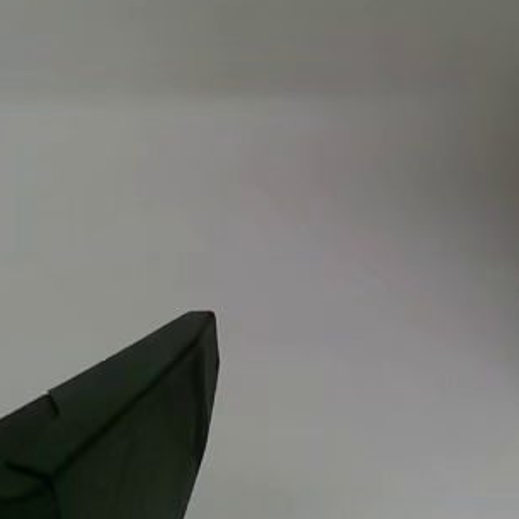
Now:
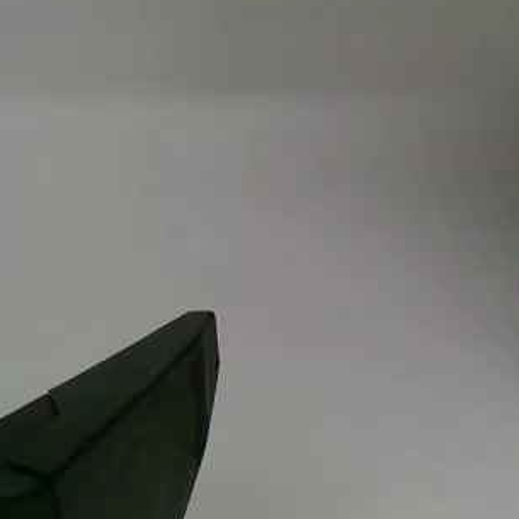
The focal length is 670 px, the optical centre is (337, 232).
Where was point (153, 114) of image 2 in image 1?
[151, 115]
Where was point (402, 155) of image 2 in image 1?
[400, 155]
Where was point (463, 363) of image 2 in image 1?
[462, 363]
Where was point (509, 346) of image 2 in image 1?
[508, 345]
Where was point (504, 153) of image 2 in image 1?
[503, 153]
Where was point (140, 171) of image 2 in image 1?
[138, 171]
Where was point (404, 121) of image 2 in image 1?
[402, 121]
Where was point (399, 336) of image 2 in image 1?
[398, 336]
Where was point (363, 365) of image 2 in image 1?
[362, 365]
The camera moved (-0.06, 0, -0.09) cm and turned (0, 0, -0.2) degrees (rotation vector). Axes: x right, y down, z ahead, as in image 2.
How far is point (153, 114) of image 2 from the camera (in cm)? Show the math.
In image 1: (151, 115)
Lens distortion: small
With the camera's turn undone = (151, 115) rotated by (0, 0, 0.2) degrees = (151, 114)
Parallax in x = 151 - 153 = -2 px, too small to triangulate
Depth: about 33.5 cm
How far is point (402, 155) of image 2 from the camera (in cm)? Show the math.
In image 1: (400, 155)
Lens distortion: small
With the camera's turn undone = (400, 155) rotated by (0, 0, 0.2) degrees = (400, 155)
Parallax in x = 400 - 402 = -2 px, too small to triangulate
Depth: about 32.6 cm
